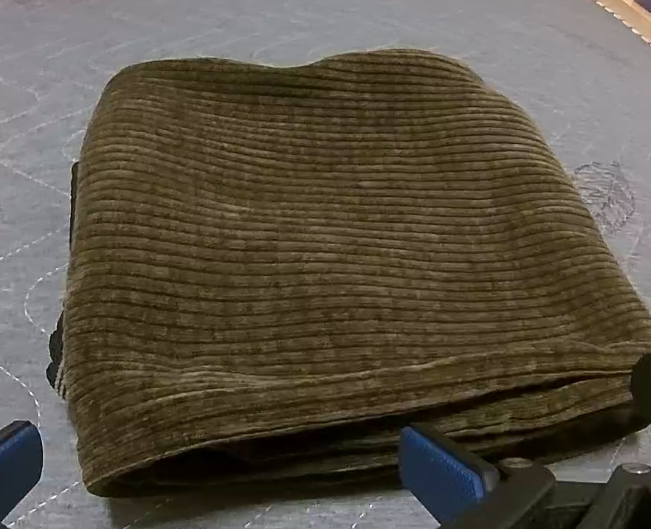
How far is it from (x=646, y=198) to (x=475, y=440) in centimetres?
37.8

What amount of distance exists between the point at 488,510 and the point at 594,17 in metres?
1.140

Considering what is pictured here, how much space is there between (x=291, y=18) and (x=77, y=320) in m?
0.494

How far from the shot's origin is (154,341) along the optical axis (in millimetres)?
215

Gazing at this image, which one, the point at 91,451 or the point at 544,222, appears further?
the point at 544,222

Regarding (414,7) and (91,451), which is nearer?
(91,451)

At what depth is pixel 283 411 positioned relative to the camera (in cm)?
20.0

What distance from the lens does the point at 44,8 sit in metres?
0.545

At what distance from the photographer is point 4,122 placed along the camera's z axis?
14.85 inches

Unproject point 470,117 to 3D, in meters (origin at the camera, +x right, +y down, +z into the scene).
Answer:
(0.102, -0.100, 0.362)

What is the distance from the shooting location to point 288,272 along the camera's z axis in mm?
257

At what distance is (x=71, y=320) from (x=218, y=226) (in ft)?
0.279

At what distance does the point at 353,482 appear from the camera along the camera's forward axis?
0.242 m

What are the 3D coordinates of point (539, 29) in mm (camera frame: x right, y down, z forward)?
(348, -365, 761)

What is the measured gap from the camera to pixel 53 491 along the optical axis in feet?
0.677

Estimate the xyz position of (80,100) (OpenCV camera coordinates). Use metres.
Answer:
(-0.199, -0.141, 0.413)

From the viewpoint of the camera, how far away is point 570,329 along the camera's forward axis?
0.282 m

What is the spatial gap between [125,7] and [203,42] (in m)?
0.143

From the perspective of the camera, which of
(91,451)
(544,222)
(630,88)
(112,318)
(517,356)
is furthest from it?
(630,88)

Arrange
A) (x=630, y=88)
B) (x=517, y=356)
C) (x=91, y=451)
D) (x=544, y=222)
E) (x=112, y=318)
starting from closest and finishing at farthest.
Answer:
(x=91, y=451) < (x=112, y=318) < (x=517, y=356) < (x=544, y=222) < (x=630, y=88)

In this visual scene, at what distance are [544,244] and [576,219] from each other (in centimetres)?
4.2

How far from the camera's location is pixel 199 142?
29.5 centimetres

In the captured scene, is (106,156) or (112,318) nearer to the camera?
(112,318)
